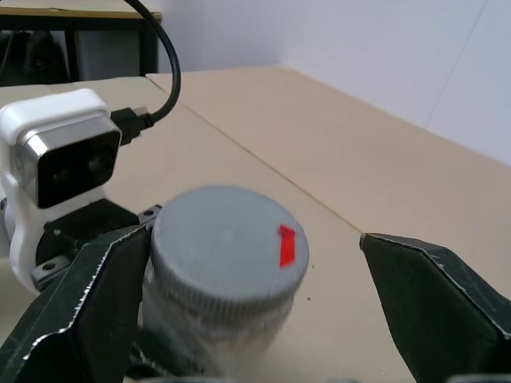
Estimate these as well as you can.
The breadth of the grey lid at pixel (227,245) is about 44 mm.
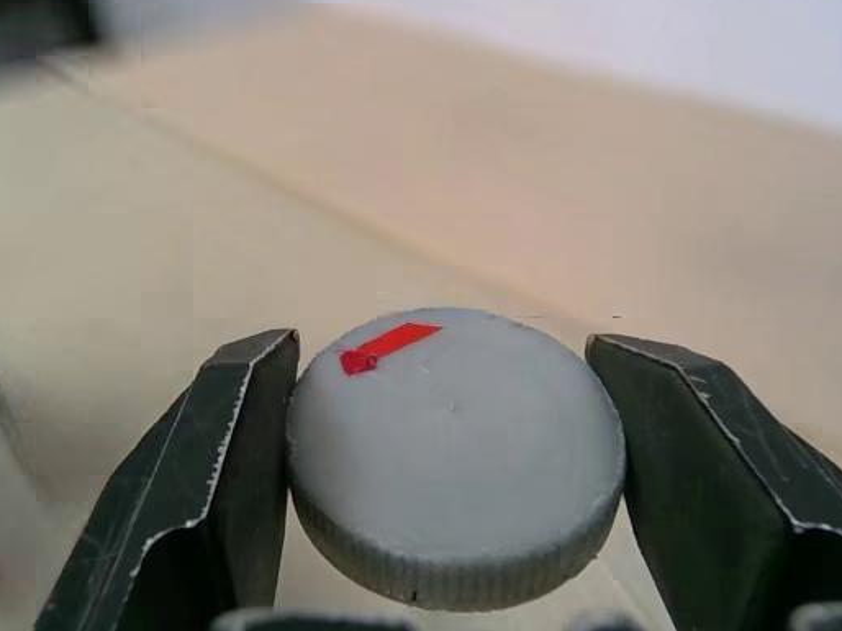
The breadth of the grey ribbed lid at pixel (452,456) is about 43 mm.
